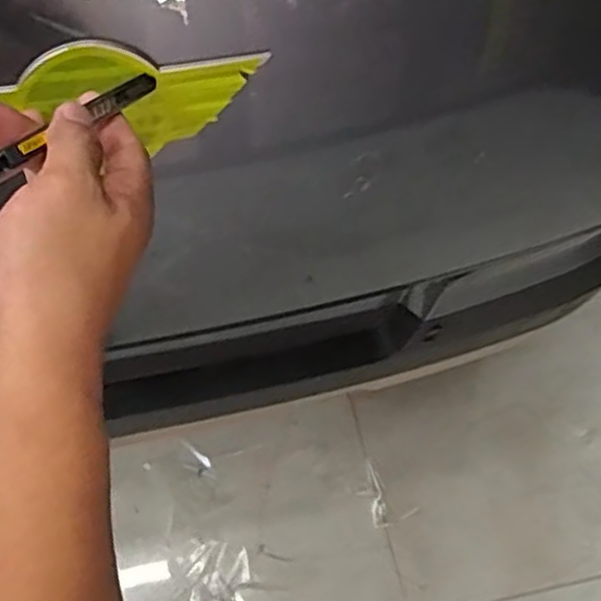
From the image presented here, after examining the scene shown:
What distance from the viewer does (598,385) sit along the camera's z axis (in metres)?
1.39

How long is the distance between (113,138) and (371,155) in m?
0.45

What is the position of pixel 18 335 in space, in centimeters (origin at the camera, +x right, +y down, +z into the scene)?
(-10.0, 1.3, 25.7)

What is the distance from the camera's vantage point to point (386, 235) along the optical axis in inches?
30.13

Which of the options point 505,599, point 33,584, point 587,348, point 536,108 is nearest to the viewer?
point 33,584

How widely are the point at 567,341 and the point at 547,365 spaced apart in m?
0.07

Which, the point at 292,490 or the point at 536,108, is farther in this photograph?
the point at 292,490

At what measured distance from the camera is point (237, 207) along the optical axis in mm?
733

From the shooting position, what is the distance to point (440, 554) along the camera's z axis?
1.26 meters

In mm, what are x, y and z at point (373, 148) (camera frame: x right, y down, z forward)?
(74, -155, 748)

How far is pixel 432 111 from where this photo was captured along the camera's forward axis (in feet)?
2.48

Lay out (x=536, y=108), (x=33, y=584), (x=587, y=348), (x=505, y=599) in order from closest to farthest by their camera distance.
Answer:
(x=33, y=584) < (x=536, y=108) < (x=505, y=599) < (x=587, y=348)

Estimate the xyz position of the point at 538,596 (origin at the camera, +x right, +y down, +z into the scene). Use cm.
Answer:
(37.8, 47.1, 126.4)

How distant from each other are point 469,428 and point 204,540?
19.25 inches

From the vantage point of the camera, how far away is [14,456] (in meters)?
0.26

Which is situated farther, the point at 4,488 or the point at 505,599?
the point at 505,599

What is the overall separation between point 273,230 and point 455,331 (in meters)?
0.25

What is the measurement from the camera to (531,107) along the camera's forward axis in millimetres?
753

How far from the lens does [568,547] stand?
4.233 ft

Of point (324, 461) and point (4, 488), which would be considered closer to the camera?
point (4, 488)

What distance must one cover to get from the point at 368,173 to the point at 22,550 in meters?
0.57

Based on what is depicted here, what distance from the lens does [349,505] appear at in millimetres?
1275
